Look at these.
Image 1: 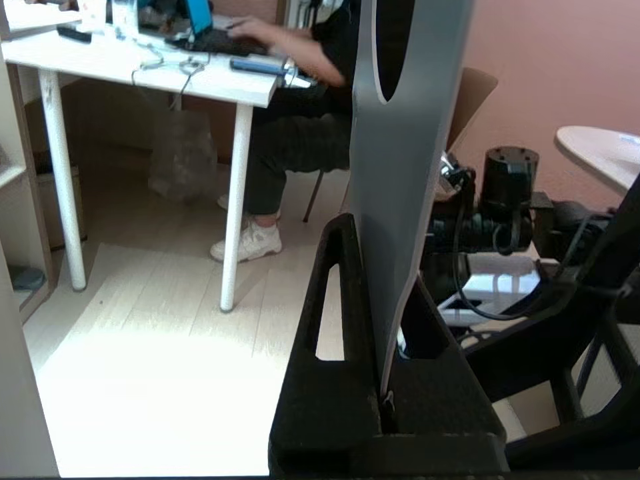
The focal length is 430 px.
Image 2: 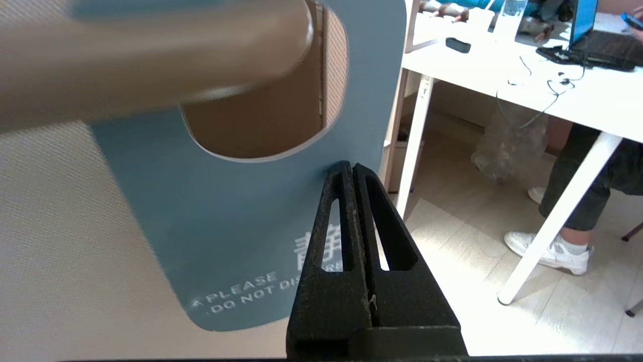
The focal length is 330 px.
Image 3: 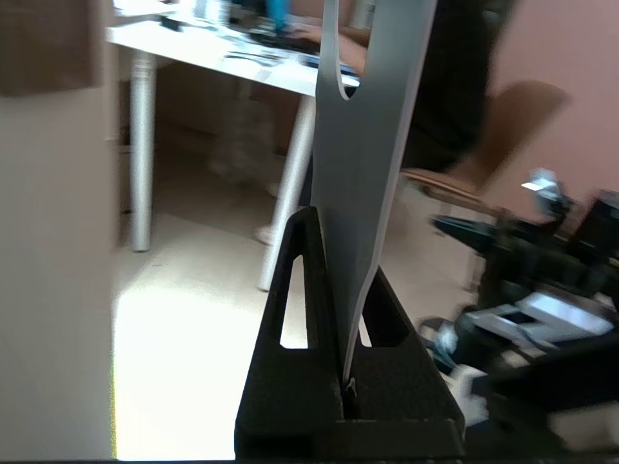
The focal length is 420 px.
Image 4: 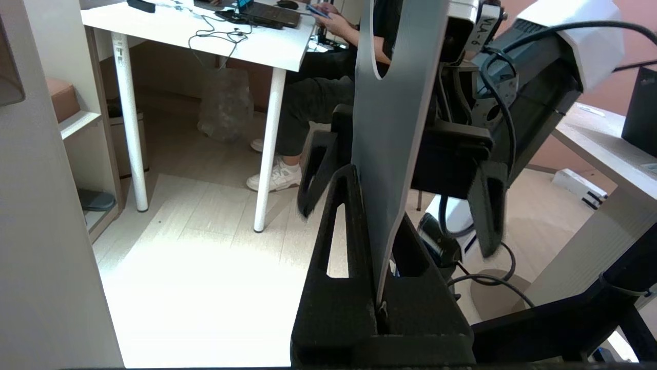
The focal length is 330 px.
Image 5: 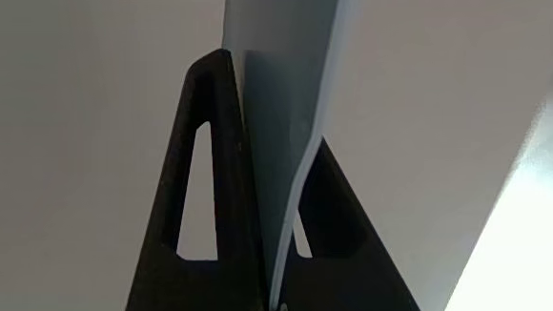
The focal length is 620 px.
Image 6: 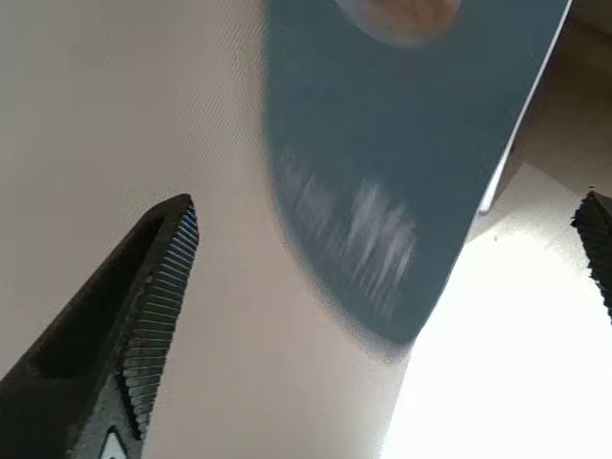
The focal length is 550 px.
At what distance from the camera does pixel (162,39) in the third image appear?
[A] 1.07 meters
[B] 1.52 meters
A

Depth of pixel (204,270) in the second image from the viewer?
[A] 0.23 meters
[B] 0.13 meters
B

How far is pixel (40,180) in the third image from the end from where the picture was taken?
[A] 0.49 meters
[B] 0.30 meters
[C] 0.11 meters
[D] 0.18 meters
B

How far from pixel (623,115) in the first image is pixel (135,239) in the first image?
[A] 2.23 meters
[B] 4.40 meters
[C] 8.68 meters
A

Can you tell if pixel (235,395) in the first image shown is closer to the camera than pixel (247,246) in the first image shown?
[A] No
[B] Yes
B

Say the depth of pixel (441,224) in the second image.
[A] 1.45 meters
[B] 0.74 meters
A

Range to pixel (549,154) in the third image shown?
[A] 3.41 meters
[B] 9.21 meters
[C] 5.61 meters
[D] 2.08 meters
D

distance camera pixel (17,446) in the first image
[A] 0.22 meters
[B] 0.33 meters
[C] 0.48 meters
C

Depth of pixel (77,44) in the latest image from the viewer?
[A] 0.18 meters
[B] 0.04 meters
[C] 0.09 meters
A

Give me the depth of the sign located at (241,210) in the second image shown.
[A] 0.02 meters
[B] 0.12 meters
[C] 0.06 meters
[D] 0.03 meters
B

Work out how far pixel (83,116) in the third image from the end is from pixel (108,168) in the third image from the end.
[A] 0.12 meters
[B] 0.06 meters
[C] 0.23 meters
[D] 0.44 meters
C

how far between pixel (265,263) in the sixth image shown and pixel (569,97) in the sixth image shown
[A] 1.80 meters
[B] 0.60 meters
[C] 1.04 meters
A

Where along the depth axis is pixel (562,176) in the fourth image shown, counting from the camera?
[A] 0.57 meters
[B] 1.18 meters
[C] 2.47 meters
C

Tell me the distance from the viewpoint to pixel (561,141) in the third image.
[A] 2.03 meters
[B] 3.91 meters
A

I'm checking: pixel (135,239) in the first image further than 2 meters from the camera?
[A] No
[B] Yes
A

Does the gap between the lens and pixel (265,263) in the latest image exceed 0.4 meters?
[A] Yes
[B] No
B

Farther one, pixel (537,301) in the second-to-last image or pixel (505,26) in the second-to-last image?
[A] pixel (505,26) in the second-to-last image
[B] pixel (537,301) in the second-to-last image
B

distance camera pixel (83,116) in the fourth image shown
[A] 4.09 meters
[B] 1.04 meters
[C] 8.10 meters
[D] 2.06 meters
B

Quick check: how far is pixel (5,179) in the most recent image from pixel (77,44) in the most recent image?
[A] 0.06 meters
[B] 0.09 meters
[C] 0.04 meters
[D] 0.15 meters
A

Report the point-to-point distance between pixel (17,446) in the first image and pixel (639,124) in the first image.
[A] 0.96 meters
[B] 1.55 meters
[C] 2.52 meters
C

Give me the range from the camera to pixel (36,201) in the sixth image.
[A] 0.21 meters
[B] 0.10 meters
A

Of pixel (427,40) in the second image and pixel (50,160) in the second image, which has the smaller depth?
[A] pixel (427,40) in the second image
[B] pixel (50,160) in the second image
B

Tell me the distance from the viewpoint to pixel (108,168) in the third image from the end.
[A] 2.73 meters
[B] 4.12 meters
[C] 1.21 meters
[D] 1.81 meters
C

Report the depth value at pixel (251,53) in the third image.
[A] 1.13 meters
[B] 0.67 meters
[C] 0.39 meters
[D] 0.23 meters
A

